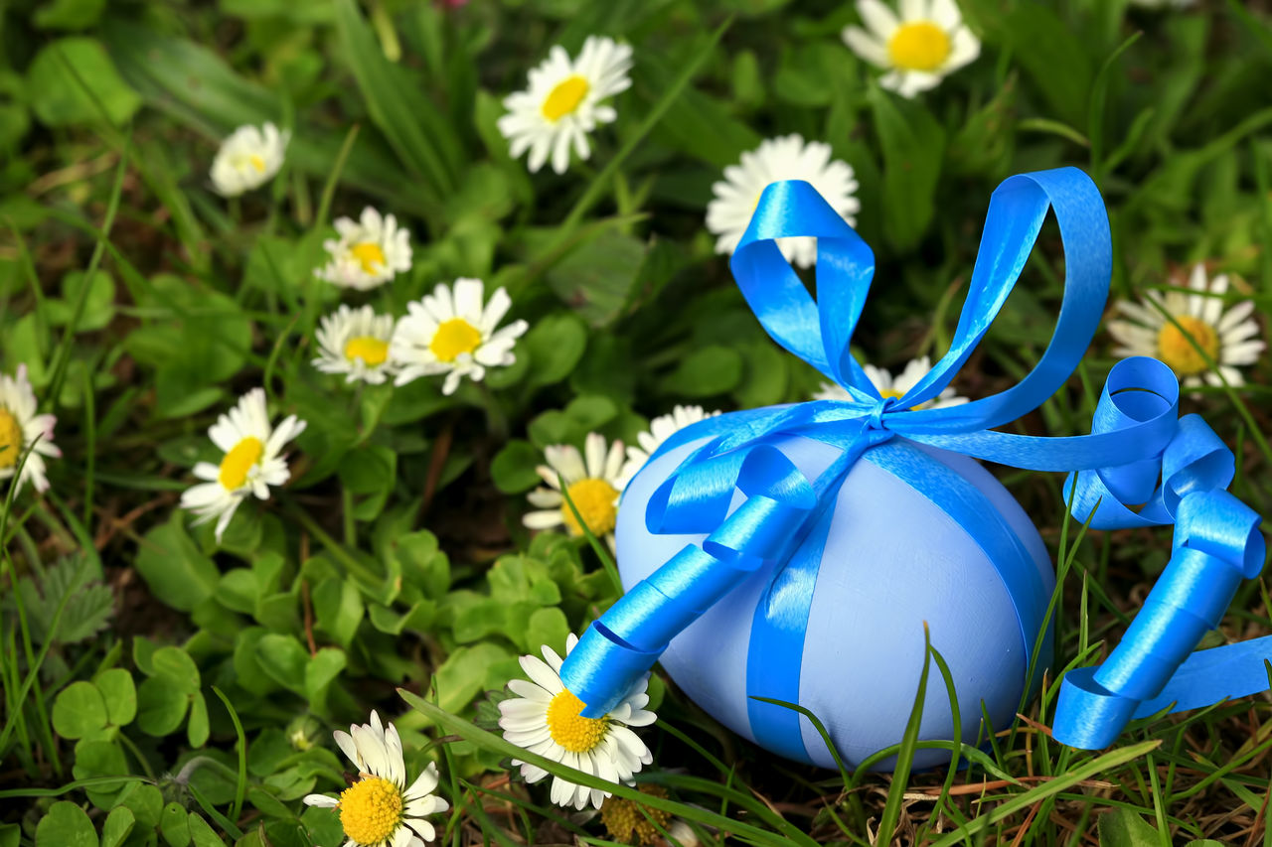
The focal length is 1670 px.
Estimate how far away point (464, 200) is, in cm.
31.9
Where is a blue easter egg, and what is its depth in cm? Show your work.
Location: (875, 601)
Endpoints: (627, 589), (1047, 597)
Size in pixels = sqrt((1047 - 627)**2 + (597 - 589)**2) = 420 px
True size ~ 5.4 cm
Depth = focal length * true size / size in pixels = 1670 * 5.4 / 420 = 21.5 cm
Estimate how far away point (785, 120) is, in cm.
32.4
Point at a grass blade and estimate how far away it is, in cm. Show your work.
Location: (1047, 790)
Endpoints: (932, 846), (1159, 739)
Size in pixels = sqrt((1159 - 932)**2 + (846 - 739)**2) = 251 px
True size ~ 3.1 cm
Depth = focal length * true size / size in pixels = 1670 * 3.1 / 251 = 20.6 cm
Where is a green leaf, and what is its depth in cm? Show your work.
Location: (907, 166)
Endpoints: (902, 98), (911, 247)
Size in pixels = sqrt((911 - 902)**2 + (247 - 98)**2) = 149 px
True size ~ 2.6 cm
Depth = focal length * true size / size in pixels = 1670 * 2.6 / 149 = 29.1 cm
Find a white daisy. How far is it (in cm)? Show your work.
Location: (573, 732)
Endpoints: (508, 684), (636, 773)
Size in pixels = sqrt((636 - 508)**2 + (773 - 684)**2) = 156 px
True size ~ 2.1 cm
Depth = focal length * true size / size in pixels = 1670 * 2.1 / 156 = 22.5 cm
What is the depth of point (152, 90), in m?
0.344
